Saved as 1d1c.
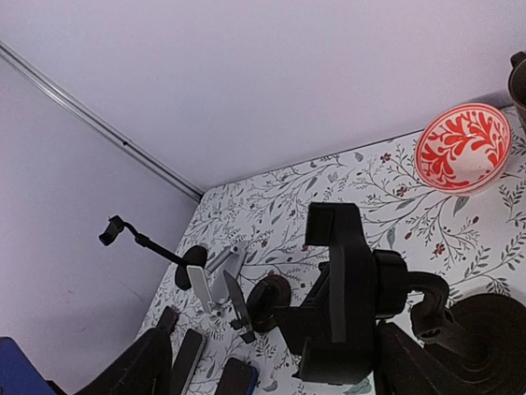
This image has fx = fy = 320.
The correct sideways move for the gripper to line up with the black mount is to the right.
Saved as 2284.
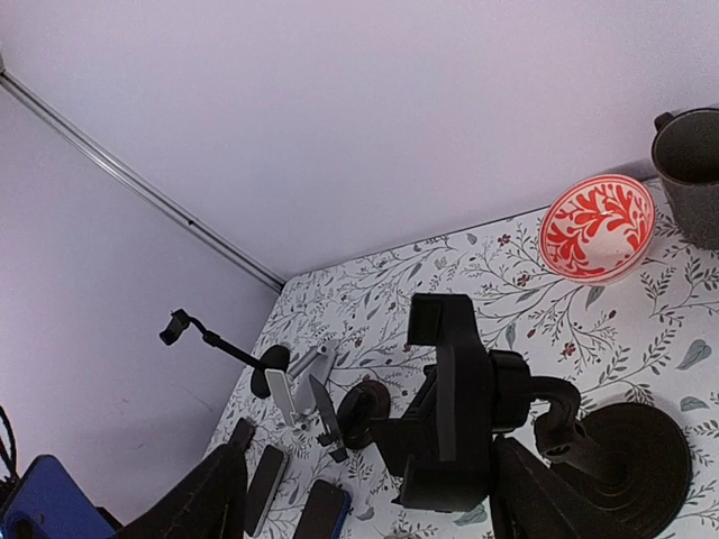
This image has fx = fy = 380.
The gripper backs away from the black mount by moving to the left.
